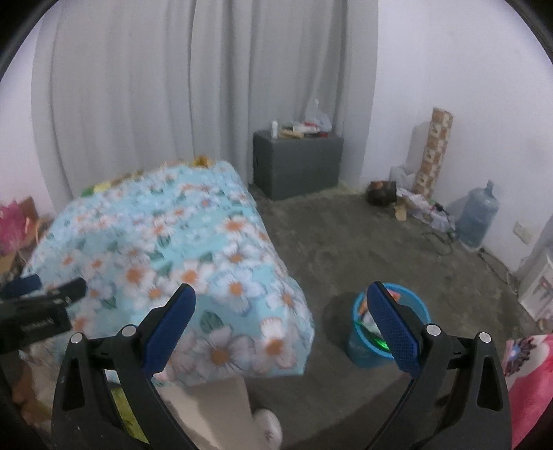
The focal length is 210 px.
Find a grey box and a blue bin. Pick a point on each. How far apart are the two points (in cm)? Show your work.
Grey box: at (297, 162), depth ≈ 121.8 cm
Blue bin: at (366, 350), depth ≈ 45.7 cm
Offset in the image plane ≈ 71.1 cm
Depth offset = 121.8 - 45.7 = 76.1 cm
Total distance = √(offset in the image plane² + depth offset²) = √(71.1² + 76.1²) = 104.1 cm
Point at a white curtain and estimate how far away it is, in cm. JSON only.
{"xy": [172, 86], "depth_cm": 84.9}
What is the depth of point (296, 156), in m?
1.194
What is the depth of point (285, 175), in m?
1.235
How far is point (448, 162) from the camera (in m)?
1.100
